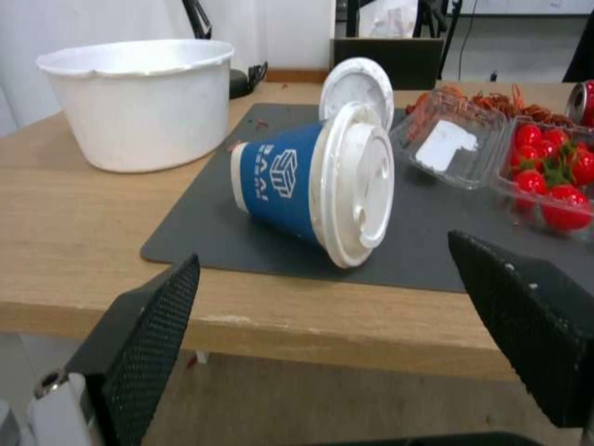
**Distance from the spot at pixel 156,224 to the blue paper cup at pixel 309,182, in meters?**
0.169

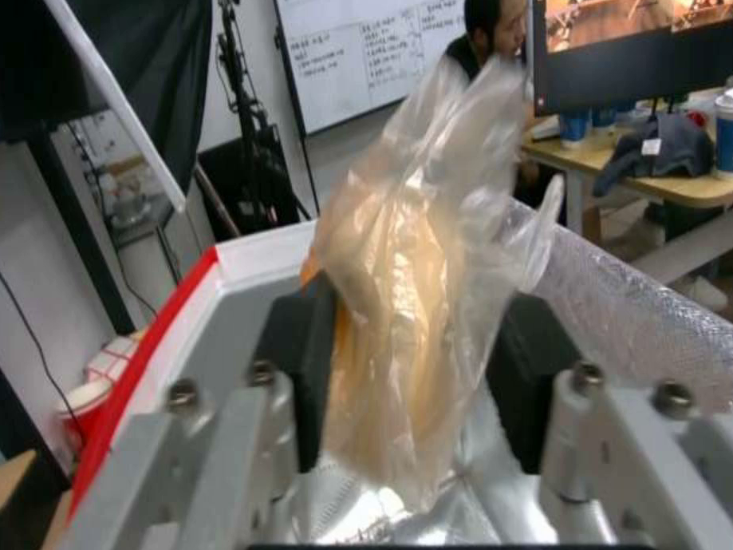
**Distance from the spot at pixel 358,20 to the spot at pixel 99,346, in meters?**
1.793

